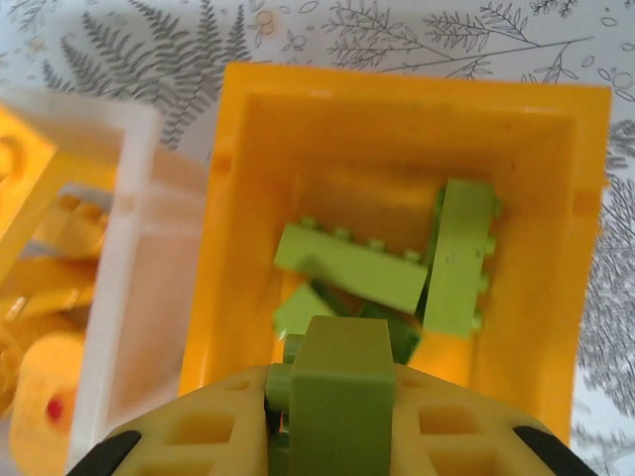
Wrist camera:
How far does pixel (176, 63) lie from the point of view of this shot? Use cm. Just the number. 21.6
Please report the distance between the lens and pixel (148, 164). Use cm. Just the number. 13.2
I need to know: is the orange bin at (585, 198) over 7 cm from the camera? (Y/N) Y
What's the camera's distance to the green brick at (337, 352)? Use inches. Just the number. 2.8
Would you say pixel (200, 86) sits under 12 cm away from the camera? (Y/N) N
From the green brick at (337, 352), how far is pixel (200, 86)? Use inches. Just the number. 7.4
